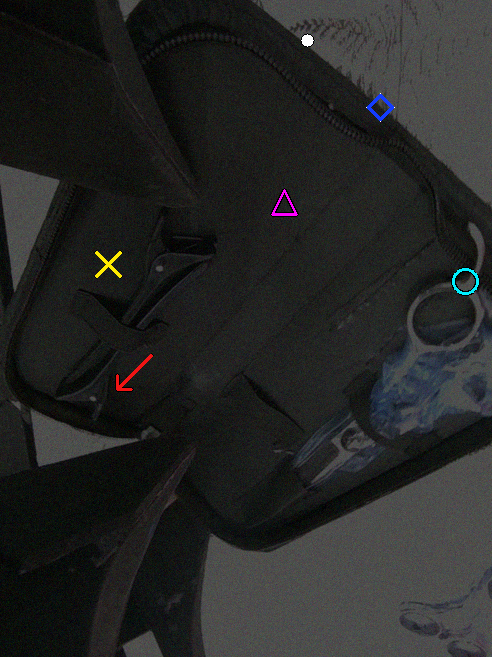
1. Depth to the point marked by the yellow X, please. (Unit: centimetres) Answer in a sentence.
In this image, the depth of the point marked by the yellow X is roughly 18.8 centimeters.
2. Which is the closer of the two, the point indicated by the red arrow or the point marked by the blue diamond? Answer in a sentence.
When the point indicated by the red arrow and the point marked by the blue diamond are compared by distance to the camera, the closer is the point marked by the blue diamond.
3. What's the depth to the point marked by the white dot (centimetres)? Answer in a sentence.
The point marked by the white dot appears at a camera distance of 14.1 centimeters.
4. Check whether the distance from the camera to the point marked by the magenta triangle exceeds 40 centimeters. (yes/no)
no
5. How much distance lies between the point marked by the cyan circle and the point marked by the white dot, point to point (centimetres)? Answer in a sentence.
The vector from the point marked by the cyan circle to the point marked by the white dot has a length of 9.8 centimeters.
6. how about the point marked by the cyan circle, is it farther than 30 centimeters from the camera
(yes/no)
no
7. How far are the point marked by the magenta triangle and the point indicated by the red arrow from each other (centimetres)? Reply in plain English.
Straight-line distance, the point marked by the magenta triangle to the point indicated by the red arrow: 14.2 centimeters.
